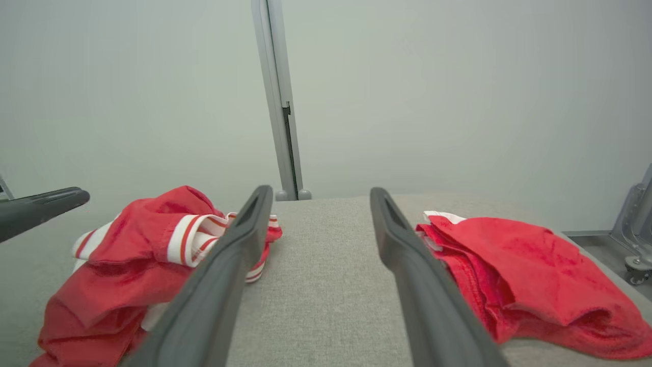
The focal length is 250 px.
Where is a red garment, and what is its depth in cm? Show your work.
Location: (143, 251)
Opposite edges: (74, 245), (153, 305)
Size in pixels = √((153 − 74)² + (305 − 245)²) = 99 px
True size ≈ 7.4 cm
Depth = focal length × true size ÷ size in pixels = 250 × 7.4 ÷ 99 = 18.7 cm
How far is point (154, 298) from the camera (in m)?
0.184
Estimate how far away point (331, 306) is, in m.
0.237
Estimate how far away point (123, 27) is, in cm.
58.1
